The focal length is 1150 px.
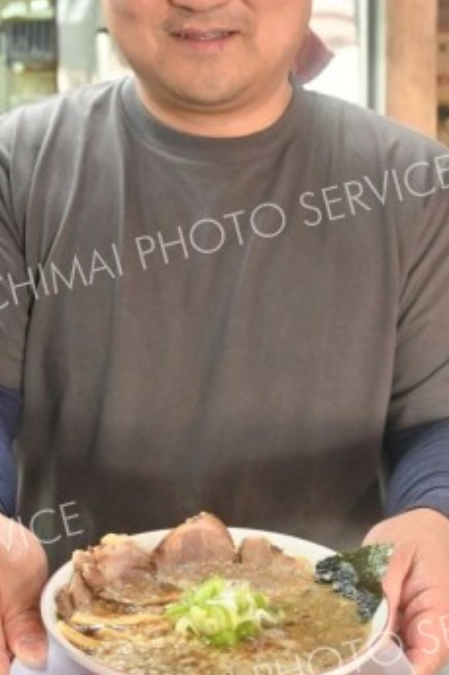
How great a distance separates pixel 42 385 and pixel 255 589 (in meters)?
0.37

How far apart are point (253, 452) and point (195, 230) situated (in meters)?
0.25

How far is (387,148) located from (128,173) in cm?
30

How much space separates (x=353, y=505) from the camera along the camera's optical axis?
4.34 ft

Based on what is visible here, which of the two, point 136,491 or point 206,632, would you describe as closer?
point 206,632

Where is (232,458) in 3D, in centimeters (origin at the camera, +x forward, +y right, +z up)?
(126, 1, -13)

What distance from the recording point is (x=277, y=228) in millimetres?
1283

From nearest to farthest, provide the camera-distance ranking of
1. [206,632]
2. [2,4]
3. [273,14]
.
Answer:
[206,632]
[273,14]
[2,4]

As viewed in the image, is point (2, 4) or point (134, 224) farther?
point (2, 4)

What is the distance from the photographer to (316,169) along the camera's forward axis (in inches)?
52.1

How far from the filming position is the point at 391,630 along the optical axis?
104 cm

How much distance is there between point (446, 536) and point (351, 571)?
0.13 metres

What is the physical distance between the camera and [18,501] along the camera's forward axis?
1321 mm

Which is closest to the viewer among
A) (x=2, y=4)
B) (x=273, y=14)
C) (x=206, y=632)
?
(x=206, y=632)

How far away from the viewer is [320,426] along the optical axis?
4.14 feet

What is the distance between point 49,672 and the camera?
3.37 feet

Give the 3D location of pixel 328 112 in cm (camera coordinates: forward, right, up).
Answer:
(137, 13, 27)

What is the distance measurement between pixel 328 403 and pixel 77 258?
0.32 meters

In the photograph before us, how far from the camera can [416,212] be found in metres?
1.28

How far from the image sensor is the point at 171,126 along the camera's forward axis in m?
1.30

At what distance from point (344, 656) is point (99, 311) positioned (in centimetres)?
48

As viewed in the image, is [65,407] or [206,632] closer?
[206,632]

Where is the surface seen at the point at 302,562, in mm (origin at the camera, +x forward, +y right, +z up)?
(1087, 73, -209)
